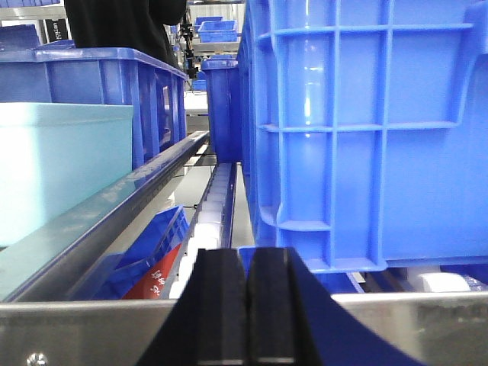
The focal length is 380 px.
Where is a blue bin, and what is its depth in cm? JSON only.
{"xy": [221, 70], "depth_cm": 65.3}
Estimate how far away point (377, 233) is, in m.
0.234
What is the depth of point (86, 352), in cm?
18.2
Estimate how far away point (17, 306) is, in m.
0.180
